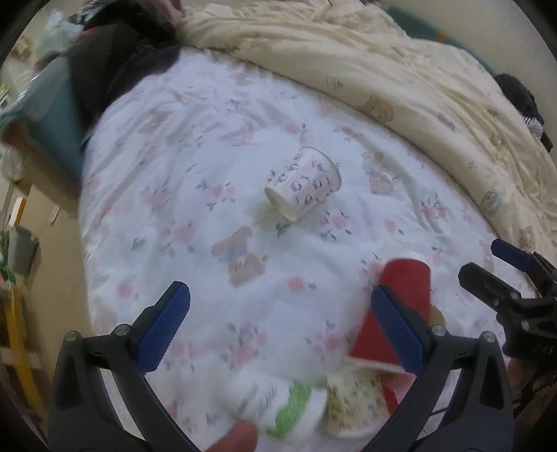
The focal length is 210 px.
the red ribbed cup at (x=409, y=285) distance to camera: 181 mm
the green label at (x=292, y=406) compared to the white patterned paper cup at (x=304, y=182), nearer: The green label
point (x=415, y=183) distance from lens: 294 mm
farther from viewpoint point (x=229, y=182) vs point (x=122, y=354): Point (x=229, y=182)
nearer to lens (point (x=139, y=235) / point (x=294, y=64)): Point (x=139, y=235)
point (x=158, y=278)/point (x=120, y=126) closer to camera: Point (x=158, y=278)
